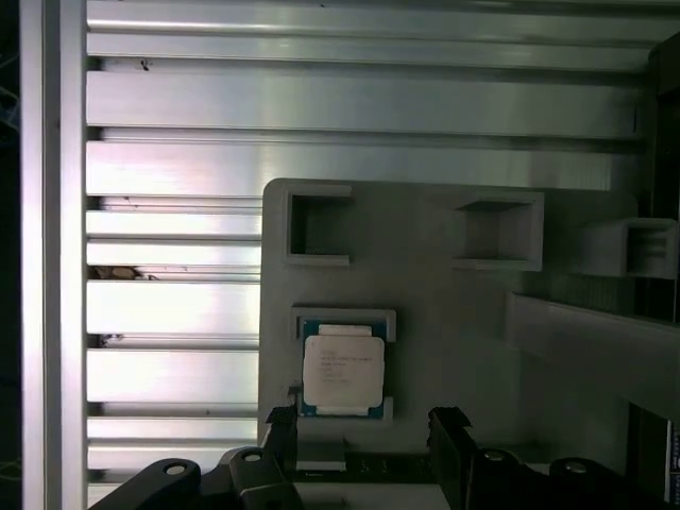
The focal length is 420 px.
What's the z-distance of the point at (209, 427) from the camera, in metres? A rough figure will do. roughly 0.25 metres
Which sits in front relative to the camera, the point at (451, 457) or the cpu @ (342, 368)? the point at (451, 457)
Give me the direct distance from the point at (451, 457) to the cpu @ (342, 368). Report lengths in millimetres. roughly 110 millimetres
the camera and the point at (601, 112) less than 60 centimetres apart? yes
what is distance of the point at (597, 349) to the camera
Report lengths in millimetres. roughly 162 millimetres
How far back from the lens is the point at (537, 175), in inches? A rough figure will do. roughly 10 inches
